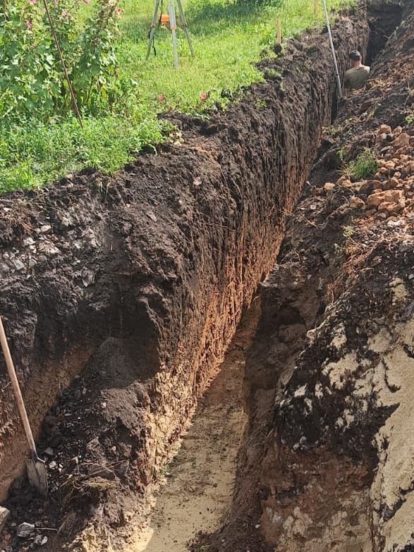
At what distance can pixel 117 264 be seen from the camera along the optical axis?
258 inches

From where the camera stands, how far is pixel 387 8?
1756cm

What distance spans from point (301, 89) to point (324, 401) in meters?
7.04

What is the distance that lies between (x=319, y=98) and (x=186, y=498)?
7825 mm

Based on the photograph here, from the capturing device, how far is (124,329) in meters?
6.58

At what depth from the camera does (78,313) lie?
631cm

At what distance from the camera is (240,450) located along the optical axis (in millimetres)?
6700

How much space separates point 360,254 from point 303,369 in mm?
1167

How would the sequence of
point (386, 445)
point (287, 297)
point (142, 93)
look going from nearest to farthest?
point (386, 445) < point (287, 297) < point (142, 93)

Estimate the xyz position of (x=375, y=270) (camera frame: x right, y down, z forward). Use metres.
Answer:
(1.22, -0.04, 5.44)

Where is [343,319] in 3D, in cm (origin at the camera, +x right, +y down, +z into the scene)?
(98, 31, 537)

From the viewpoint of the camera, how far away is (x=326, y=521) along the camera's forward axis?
4982 mm

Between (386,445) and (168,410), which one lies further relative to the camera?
(168,410)

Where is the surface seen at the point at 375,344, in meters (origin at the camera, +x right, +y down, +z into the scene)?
(1.16, 0.47, 5.13)

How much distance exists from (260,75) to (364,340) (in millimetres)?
5999

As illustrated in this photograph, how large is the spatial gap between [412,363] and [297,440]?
1.00 metres

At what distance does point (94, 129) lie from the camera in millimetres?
7424

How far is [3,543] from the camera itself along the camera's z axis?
5552 millimetres

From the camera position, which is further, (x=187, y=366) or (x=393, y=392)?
(x=187, y=366)

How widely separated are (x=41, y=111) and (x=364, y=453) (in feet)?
15.8

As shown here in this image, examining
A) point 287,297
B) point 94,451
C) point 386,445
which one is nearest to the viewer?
point 386,445

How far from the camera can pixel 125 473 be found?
607cm
